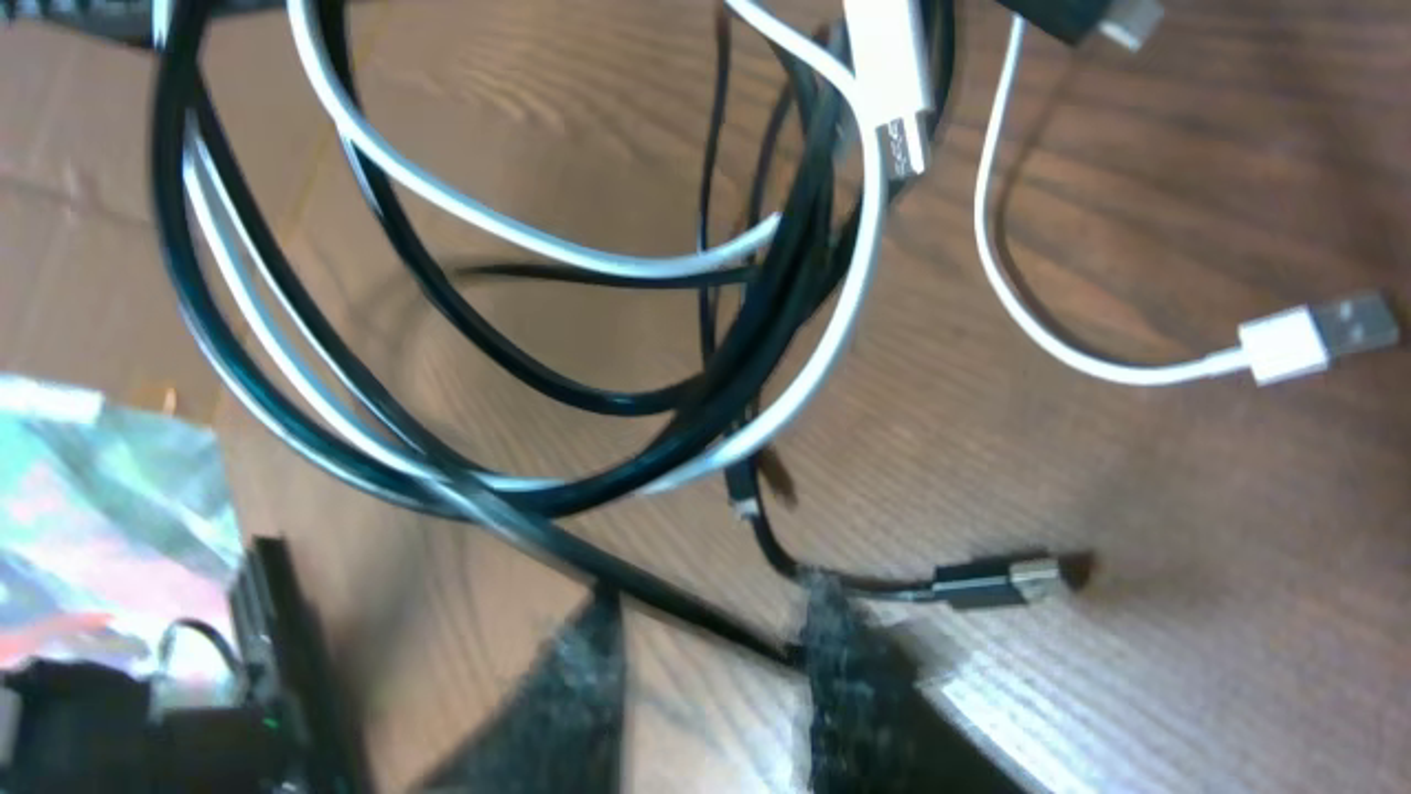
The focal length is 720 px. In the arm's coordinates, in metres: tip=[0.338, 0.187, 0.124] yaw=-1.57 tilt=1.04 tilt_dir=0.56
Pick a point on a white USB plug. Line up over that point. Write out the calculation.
White USB plug: at (1323, 338)
Going straight down, the gripper lands at: (1032, 673)
Offset right in the picture ≈ 0.076 m
Offset up in the picture ≈ 0.069 m
Picture right, in the arm's axes = (cos(yaw), sin(yaw)) = (cos(-1.57), sin(-1.57)) = (0.001, -1.000)
Picture up, in the arm's axes = (-sin(yaw), cos(yaw)) = (1.000, 0.001)
Move = offset right × picture right + offset up × picture up = 0.076 × (0.001, -1.000) + 0.069 × (1.000, 0.001) = (0.069, -0.076) m
Goal = tip + move = (0.338, 0.187) + (0.069, -0.076) = (0.407, 0.111) m
Distance to move = √(0.069² + (-0.076)²) = 0.103 m
Lined up to begin with (within 0.02 m)? 0.103 ≥ 0.02, so no
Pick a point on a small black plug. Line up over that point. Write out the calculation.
Small black plug: at (1004, 578)
Going straight down, the gripper lands at: (1032, 673)
Offset right in the picture ≈ -0.004 m
Offset up in the picture ≈ 0.024 m
Picture right, in the arm's axes = (cos(yaw), sin(yaw)) = (cos(-1.57), sin(-1.57)) = (0.001, -1.000)
Picture up, in the arm's axes = (-sin(yaw), cos(yaw)) = (1.000, 0.001)
Move = offset right × picture right + offset up × picture up = -0.004 × (0.001, -1.000) + 0.024 × (1.000, 0.001) = (0.024, 0.004) m
Goal = tip + move = (0.338, 0.187) + (0.024, 0.004) = (0.362, 0.191) m
Distance to move = √(0.024² + 0.004²) = 0.024 m
Lined up to begin with (within 0.02 m)? 0.024 ≥ 0.02, so no
